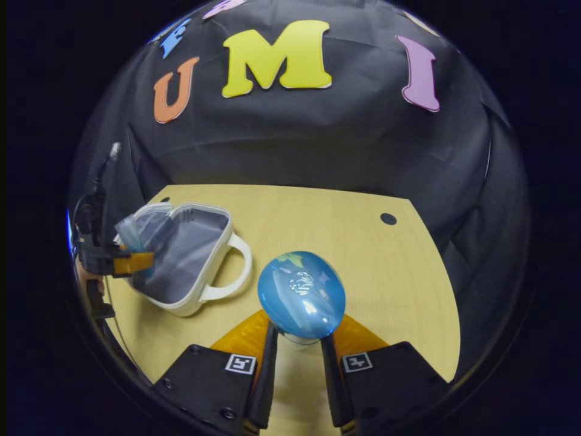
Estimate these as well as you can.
Where along the depth axis is the suitcase located at (194, 303), counting from the camera?
a. 6.7 cm
b. 29.7 cm
c. 14.1 cm
d. 3.2 cm
b

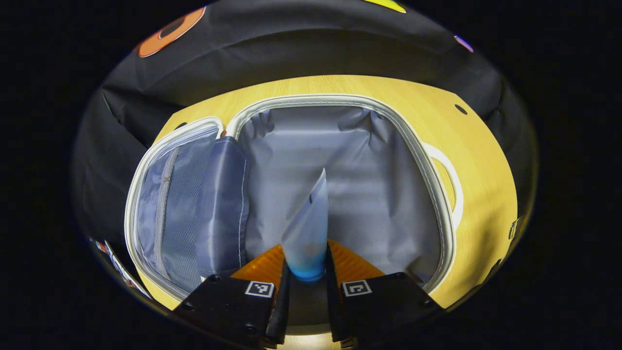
Where along the depth axis is point (393, 257), counting from the camera?
a. 12.9 cm
b. 2.9 cm
c. 6.1 cm
a

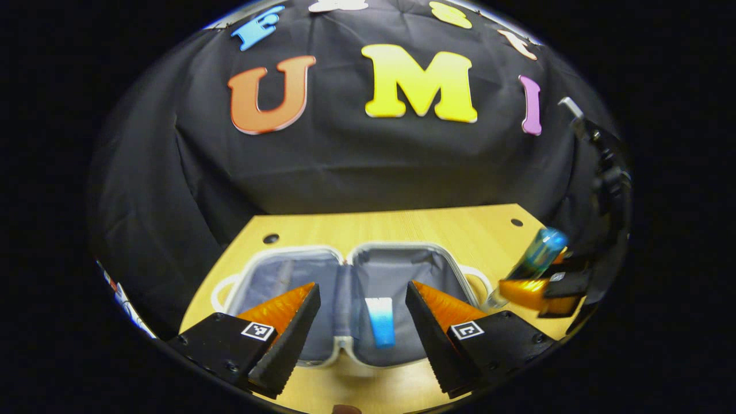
Where along the depth axis is point (516, 191), counting from the camera?
a. 53.9 cm
b. 25.3 cm
c. 11.8 cm
d. 5.5 cm
a

